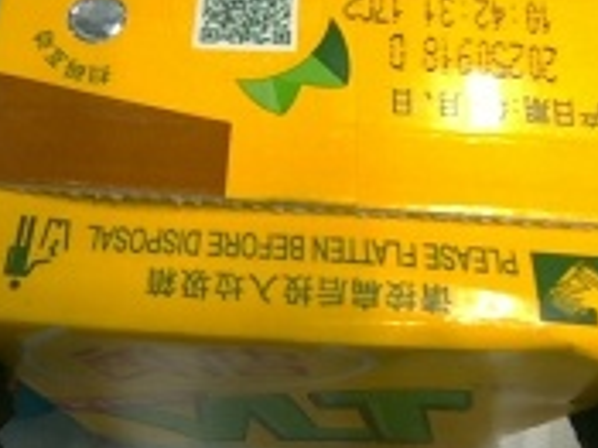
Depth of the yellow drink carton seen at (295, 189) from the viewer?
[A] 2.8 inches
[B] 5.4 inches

A

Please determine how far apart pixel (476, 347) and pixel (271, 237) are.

0.8 inches

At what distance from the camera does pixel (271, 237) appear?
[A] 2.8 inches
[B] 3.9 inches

A

